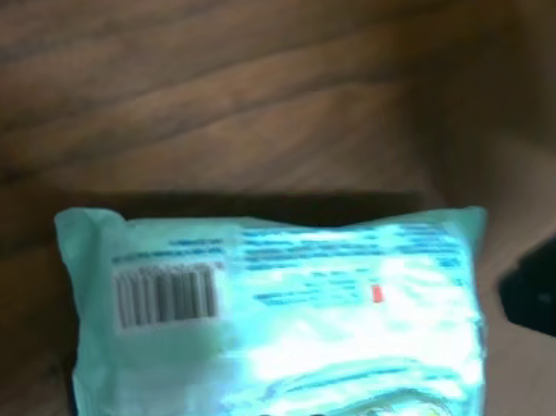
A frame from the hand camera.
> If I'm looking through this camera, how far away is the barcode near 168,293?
5 inches.
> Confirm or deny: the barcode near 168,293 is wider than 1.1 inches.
No.
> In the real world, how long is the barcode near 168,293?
1 inch.
